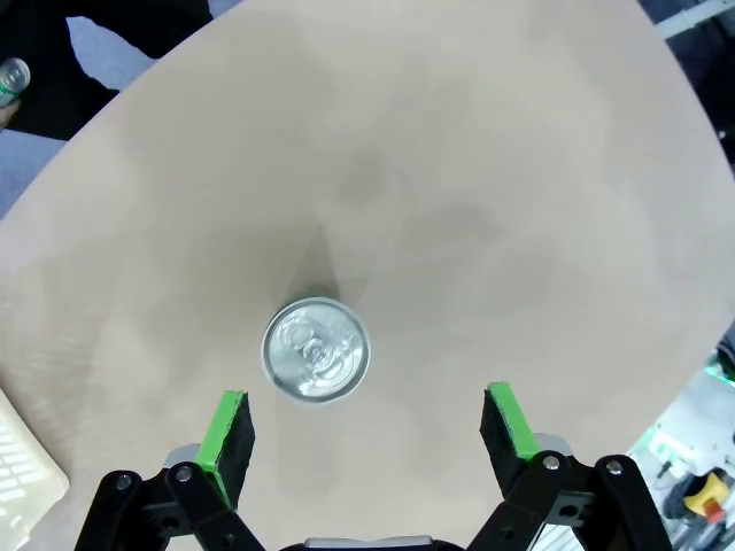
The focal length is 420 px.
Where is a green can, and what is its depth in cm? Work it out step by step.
Pixel: (316, 350)
Endpoints: (277, 312), (353, 389)
Apparent size = sqrt((353 - 277)^2 + (389 - 312)^2) = 108 px
Real size ≈ 5.2 cm
Depth = focal length * real size / apparent size = 420 * 5.2 / 108 = 20.2 cm
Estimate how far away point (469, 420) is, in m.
0.347
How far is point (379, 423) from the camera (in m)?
0.337
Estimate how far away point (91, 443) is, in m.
0.308
